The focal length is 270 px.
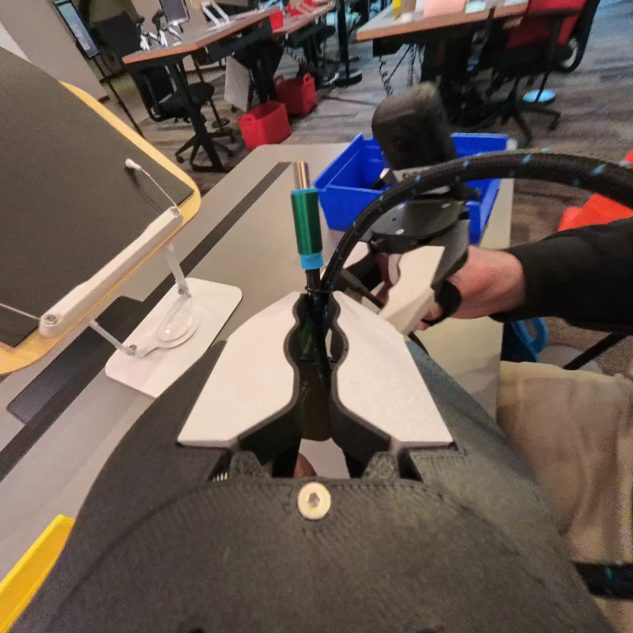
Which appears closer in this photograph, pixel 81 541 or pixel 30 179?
pixel 81 541

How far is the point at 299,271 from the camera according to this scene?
0.506 m

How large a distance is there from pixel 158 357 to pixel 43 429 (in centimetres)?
18.9

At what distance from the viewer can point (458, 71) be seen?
7.081 ft

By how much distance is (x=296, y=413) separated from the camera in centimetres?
7.4

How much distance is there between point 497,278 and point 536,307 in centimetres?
6.8

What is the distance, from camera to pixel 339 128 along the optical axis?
2.674 m

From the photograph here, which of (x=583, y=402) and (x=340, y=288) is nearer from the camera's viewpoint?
(x=340, y=288)

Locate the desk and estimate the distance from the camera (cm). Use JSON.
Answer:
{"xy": [256, 219], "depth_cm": 64.1}

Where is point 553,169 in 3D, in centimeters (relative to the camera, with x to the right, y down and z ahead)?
(5.8, -3.6, 6.5)

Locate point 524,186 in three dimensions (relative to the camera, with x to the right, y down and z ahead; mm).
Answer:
(1263, -788, 1613)

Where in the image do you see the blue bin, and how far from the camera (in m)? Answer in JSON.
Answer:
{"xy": [346, 195], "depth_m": 0.467}

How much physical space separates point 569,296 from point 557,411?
0.148 meters

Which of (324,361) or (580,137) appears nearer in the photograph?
(324,361)

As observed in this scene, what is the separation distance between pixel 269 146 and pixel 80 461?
954 mm

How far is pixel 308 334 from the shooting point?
0.451 ft

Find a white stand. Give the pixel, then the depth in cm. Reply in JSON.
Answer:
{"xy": [205, 308], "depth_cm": 49.0}

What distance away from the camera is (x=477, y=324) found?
1.232 ft

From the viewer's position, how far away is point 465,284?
22.2 cm

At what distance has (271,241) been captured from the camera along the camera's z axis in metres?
0.580
